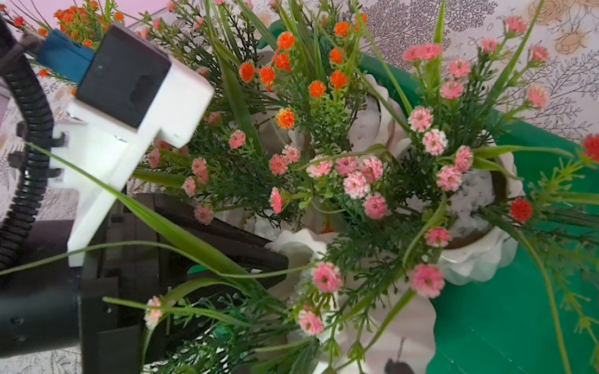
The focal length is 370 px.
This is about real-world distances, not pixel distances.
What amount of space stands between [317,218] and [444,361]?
15.4 centimetres

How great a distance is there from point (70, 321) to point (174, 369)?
0.049 m

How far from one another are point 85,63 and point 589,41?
0.352 meters

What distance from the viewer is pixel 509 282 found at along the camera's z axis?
0.258 meters

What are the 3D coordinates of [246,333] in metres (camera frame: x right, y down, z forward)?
(-0.024, 0.063, 0.170)

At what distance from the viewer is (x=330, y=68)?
0.205m

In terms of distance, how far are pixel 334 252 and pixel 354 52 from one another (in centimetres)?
10.5

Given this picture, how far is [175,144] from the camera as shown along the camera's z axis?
16.1 centimetres

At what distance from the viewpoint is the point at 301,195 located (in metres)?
0.182

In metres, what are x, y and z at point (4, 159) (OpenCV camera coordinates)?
(-0.563, -0.050, 0.728)

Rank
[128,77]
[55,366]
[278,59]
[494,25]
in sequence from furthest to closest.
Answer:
[55,366], [494,25], [278,59], [128,77]

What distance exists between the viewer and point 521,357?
9.49 inches

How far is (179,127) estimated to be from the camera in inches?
6.24

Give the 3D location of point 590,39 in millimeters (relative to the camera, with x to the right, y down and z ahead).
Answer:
(236, -111, 282)

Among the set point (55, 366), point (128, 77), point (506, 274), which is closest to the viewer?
point (128, 77)

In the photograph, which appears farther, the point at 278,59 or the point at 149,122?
the point at 278,59

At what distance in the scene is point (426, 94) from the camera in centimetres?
16.9

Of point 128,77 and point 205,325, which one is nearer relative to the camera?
point 128,77

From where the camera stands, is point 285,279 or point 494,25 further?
point 494,25

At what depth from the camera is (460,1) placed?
1.150 ft

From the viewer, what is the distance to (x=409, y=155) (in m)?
0.186

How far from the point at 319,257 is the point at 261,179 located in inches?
2.06

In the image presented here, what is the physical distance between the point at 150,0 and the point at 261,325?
2.098 feet
